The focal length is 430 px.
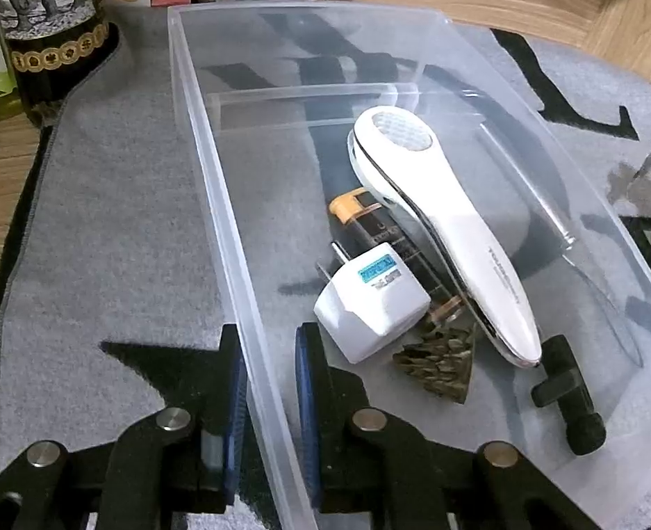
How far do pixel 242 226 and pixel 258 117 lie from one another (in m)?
0.077

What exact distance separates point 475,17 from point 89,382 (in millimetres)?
516

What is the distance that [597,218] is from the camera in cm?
16.0

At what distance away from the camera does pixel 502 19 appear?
0.429m

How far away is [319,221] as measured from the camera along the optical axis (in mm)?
212

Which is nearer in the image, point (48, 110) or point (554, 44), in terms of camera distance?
point (48, 110)

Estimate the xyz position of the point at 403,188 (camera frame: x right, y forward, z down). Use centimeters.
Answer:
(3.7, 19.8, -3.5)

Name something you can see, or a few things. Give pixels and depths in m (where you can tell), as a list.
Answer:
- white plug adapter (371, 302): 0.148 m
- small patterned pyramid (440, 365): 0.163 m
- grey mat (107, 226): 0.188 m
- clear plastic bin (204, 115)
- black-and-orange tube (364, 226): 0.197 m

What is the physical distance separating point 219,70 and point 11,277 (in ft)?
0.503

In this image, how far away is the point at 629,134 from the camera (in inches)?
13.59

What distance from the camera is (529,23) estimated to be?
1.433 feet

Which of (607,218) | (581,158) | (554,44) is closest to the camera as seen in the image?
(607,218)

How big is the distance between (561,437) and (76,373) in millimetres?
220

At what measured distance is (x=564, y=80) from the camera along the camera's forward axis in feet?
1.193

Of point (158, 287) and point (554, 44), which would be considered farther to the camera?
point (554, 44)

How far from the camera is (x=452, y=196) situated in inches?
7.73

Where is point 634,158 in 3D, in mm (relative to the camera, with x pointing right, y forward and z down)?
(302, 323, -92)

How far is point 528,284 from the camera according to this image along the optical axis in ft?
0.712
